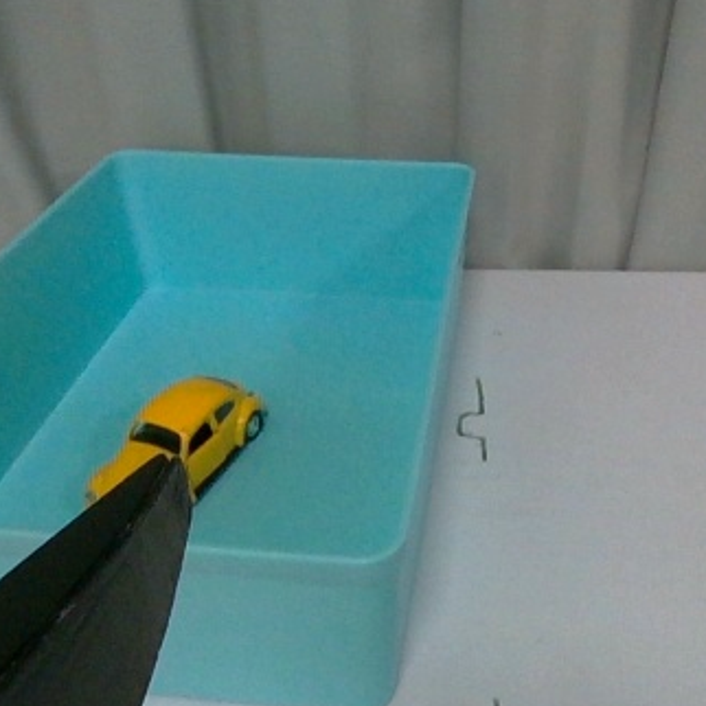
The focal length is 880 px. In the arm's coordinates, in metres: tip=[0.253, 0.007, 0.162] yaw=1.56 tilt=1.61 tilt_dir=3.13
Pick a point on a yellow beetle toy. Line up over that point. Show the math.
Yellow beetle toy: pixel (183, 430)
Where the gripper would land: below the picture
Offset right in the picture ≈ -0.128 m
Offset up in the picture ≈ 0.247 m
Picture right, in the arm's axes = (cos(yaw), sin(yaw)) = (cos(1.56), sin(1.56)) = (0.011, 1.000)
Picture up, in the arm's axes = (-sin(yaw), cos(yaw)) = (-1.000, 0.011)
Move = offset right * picture right + offset up * picture up = -0.128 * (0.011, 1.000) + 0.247 * (-1.000, 0.011) = (-0.248, -0.125) m
Target = tip + move = (0.253, 0.007) + (-0.248, -0.125) = (0.005, -0.118) m
Length of the move = sqrt((-0.248)^2 + (-0.125)^2) = 0.278 m
Already lined up (within 0.02 m)? 0.278 >= 0.02, so no
